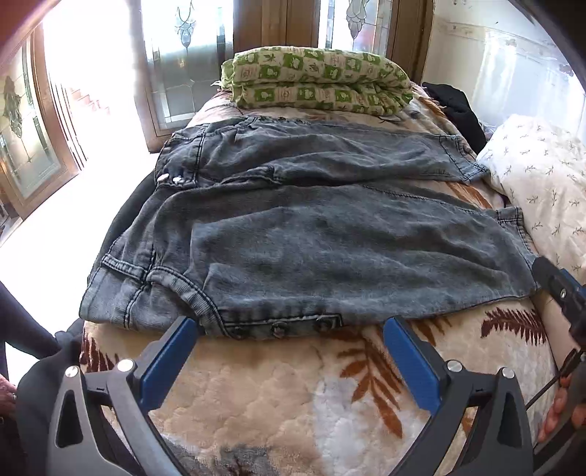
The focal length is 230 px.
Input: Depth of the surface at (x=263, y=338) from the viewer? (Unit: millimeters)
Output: 158 millimeters.
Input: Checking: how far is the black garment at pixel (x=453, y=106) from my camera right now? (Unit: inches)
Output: 16.8 inches.
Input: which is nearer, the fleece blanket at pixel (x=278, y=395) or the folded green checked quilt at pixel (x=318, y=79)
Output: The fleece blanket.
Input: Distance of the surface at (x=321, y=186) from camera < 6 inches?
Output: No.
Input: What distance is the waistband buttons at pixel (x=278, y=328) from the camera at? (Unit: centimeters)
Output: 15.6 centimeters.
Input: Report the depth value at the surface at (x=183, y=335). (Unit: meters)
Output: 0.093 meters.
